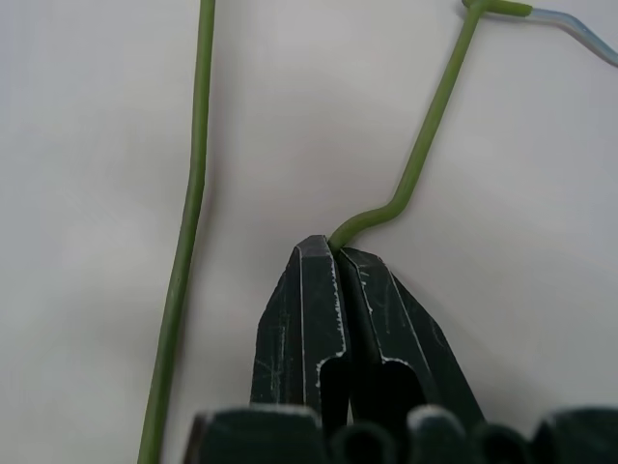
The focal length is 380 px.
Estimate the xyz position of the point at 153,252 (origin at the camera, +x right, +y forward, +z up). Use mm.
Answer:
(-40, 97, -5)

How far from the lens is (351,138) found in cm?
10.7

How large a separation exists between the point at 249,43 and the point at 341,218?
0.189 feet

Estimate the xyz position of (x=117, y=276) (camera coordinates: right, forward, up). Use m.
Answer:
(-0.048, 0.096, -0.011)

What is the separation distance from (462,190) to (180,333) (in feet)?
0.276

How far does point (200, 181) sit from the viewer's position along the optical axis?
0.102m

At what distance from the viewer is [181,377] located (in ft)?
0.301

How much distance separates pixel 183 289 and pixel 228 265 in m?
0.013

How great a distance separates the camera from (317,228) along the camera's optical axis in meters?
0.104

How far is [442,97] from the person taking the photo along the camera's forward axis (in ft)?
0.361

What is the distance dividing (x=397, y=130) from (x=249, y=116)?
4.2 cm

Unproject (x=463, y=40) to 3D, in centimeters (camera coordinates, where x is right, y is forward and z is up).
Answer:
(4.7, 11.4, 5.8)

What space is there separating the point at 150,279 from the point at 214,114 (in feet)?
0.157

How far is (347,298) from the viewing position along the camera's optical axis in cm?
7.3

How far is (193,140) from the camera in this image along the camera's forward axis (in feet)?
0.339

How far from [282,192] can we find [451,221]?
0.153ft

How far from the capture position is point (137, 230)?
98mm

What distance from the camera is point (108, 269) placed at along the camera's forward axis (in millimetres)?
96
